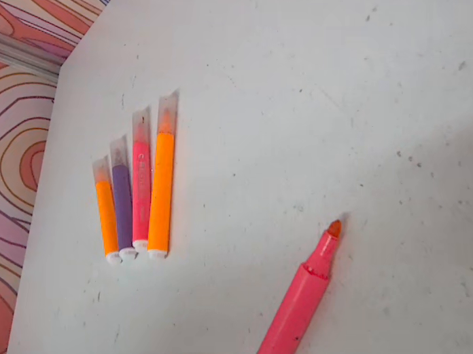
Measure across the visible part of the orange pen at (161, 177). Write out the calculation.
Physical size ≈ 13.5 cm
Opposite edges: (157, 258), (167, 95)
Size in pixels = √((167 - 157)² + (258 - 95)²) = 163 px
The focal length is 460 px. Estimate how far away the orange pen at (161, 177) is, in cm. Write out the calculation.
Depth = focal length · physical size / size in pixels = 460 · 13.5 / 163 = 38.1 cm
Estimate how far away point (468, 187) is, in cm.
17.8
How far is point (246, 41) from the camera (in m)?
0.341
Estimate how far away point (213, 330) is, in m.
0.283
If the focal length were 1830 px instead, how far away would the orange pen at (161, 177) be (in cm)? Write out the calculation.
Depth = focal length · physical size / size in pixels = 1830 · 13.5 / 163 = 151.6 cm
